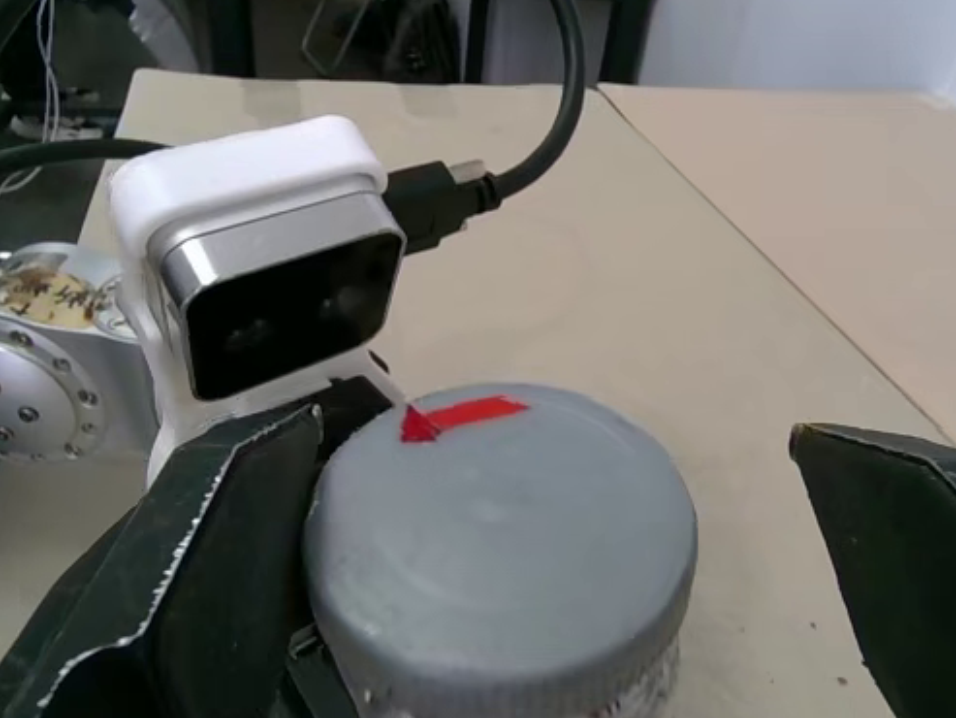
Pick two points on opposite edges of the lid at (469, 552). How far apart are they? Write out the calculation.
Actual size ≈ 4.5 cm
Edge pixels: (305, 552), (695, 552)
Apparent size = 695 - 305 = 390 px
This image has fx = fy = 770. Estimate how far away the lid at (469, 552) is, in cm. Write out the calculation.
Depth = focal length · actual size / apparent size = 770 · 4.5 / 390 = 8.9 cm
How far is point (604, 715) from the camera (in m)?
0.081
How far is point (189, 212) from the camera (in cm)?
11.7
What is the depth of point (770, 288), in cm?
45.6
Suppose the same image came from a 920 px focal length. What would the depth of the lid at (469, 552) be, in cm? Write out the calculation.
Depth = focal length · actual size / apparent size = 920 · 4.5 / 390 = 10.6 cm
